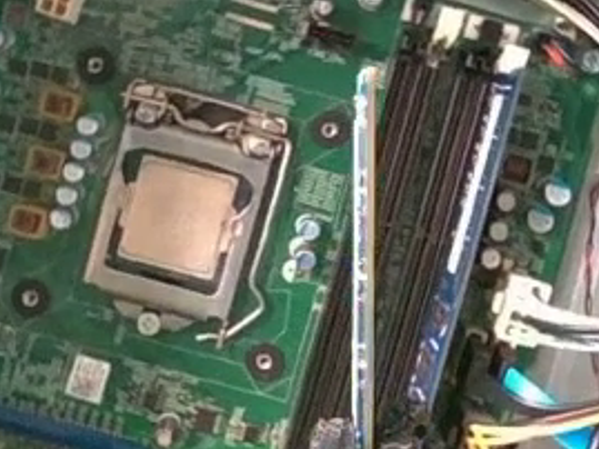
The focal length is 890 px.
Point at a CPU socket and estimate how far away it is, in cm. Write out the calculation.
Position in the image: (197, 174)
Opposite edges: (160, 312), (213, 99)
Size in the image = sqrt((213 - 160)**2 + (312 - 99)**2) = 219 px
Actual size ~ 6.8 cm
Depth = focal length * actual size / size in the image = 890 * 6.8 / 219 = 27.6 cm
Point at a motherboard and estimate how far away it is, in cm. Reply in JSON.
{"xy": [63, 325], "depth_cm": 27.4}
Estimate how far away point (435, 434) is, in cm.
26.1
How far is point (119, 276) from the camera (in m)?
0.27
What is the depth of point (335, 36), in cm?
26.9
